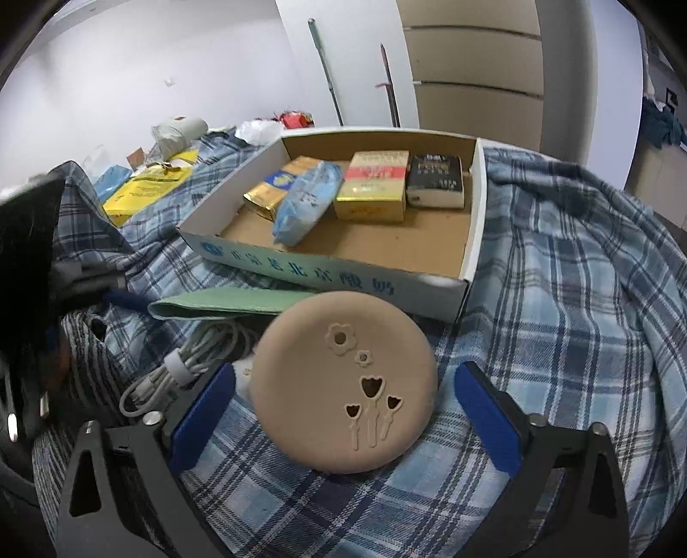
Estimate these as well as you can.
Find which of pixel (280, 108) and pixel (481, 99) lies farther from the camera. Reply in plain English. Pixel (280, 108) is deeper.
For the log: distance between pixel (280, 108) and pixel (272, 130)? No need to be exact. Reply in plain English. Straight line: 120 inches.
does pixel (506, 146) sit closer to the lens than pixel (204, 301) does
Yes or no? No.
How long would a straight line from pixel (513, 175) to pixel (204, 301) be? No need to be exact. Reply in plain English. Close to 11 inches.
What depth would a depth sensor at the camera report for pixel (232, 183)? No need to be exact. Reply in plain English. Approximately 10 inches.
how far away is pixel (506, 146) from pixel (481, 99)
No need to be exact. Reply in plain English. Somewhere around 28 inches.
Could you check which is nearer to the camera, pixel (513, 175) or pixel (272, 130)? Reply in plain English. Pixel (513, 175) sits closer.
